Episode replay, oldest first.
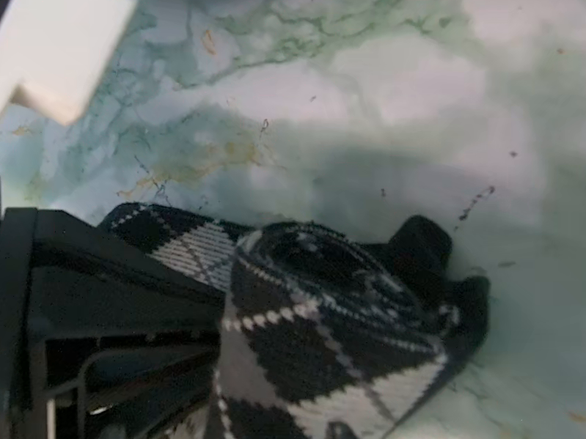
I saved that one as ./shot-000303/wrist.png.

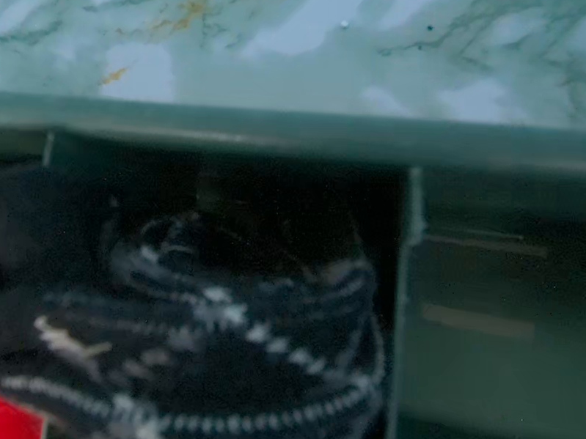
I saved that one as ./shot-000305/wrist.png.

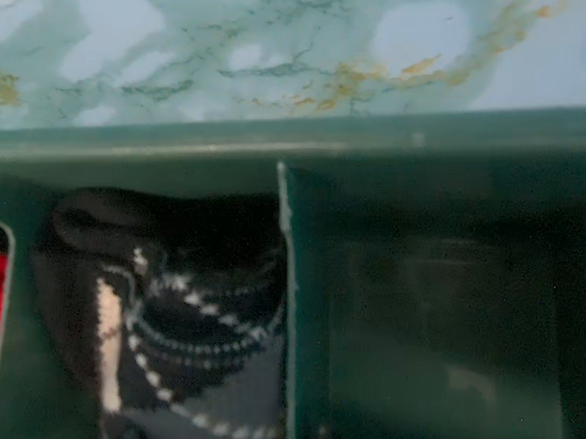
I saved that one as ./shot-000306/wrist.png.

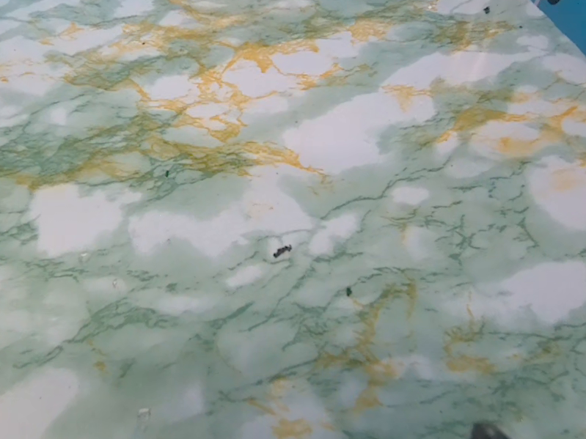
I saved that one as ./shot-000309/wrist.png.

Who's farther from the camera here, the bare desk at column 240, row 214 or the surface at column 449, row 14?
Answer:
The surface at column 449, row 14.
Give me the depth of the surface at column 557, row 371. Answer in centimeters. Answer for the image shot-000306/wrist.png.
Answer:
13.8 cm.
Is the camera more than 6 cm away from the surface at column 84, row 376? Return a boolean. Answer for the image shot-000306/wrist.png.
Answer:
True
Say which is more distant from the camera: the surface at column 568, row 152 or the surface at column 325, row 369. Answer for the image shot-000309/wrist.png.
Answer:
The surface at column 568, row 152.
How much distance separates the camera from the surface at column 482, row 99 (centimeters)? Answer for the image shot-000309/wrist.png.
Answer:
29.1 cm.
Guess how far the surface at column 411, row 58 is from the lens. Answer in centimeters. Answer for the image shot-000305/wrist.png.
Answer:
14.7 cm.
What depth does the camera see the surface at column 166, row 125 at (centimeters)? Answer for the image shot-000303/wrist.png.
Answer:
20.3 cm.
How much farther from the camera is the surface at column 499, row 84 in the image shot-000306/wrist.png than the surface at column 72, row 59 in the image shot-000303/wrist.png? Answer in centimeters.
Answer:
6.5 cm.
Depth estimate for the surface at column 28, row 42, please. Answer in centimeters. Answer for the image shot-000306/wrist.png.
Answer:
17.8 cm.
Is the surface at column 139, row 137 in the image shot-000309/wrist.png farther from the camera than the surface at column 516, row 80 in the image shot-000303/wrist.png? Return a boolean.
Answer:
True
